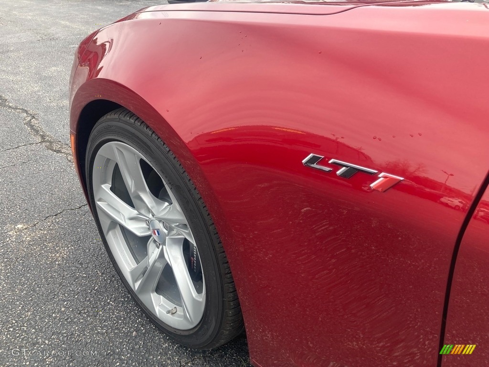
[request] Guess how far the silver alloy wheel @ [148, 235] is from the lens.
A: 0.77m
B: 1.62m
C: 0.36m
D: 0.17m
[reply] B
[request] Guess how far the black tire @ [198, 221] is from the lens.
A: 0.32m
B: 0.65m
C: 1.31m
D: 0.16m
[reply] C
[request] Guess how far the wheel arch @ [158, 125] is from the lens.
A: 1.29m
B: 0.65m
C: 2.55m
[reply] A
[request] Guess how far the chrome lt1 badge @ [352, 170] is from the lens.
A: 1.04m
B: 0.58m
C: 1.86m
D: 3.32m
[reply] A
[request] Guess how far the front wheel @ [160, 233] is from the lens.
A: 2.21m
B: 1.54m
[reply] B
